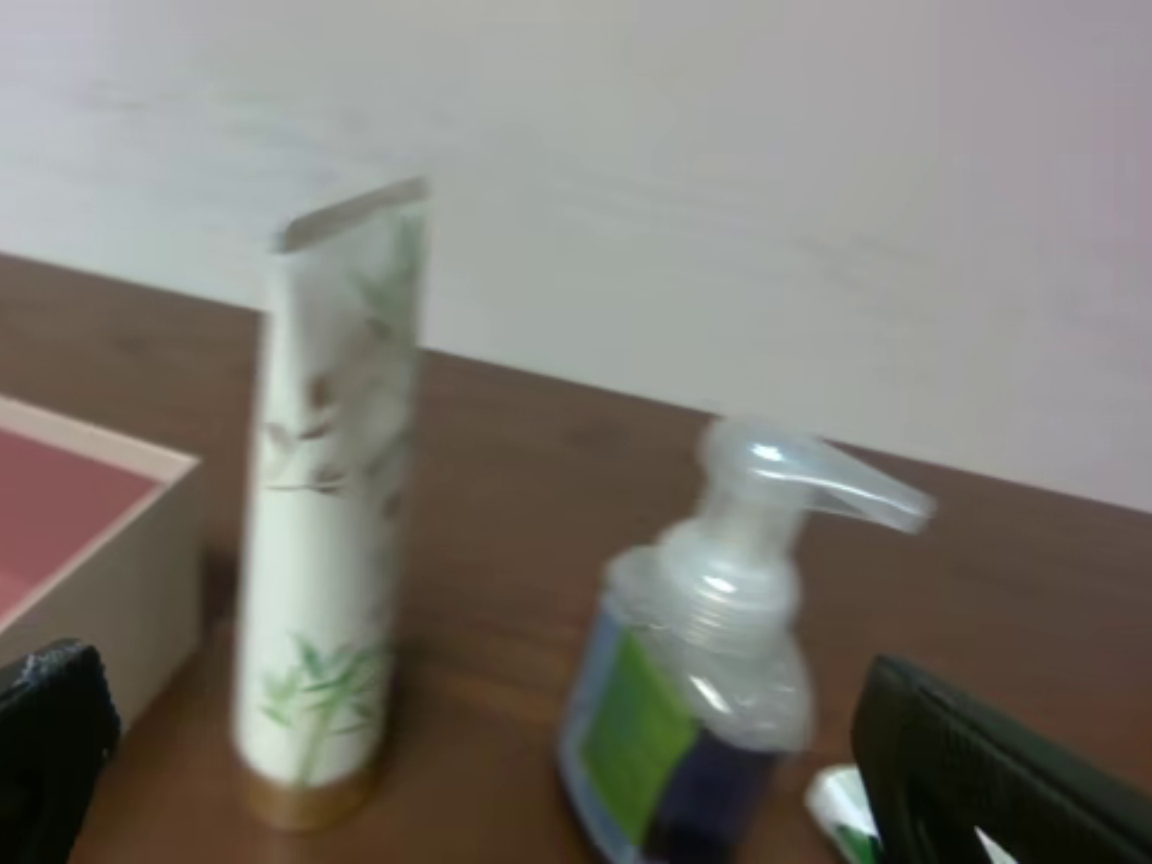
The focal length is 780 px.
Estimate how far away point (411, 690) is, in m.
0.323
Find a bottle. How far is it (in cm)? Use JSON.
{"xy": [687, 718], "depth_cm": 21.7}
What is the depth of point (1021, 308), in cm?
53.3
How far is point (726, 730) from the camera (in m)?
0.209
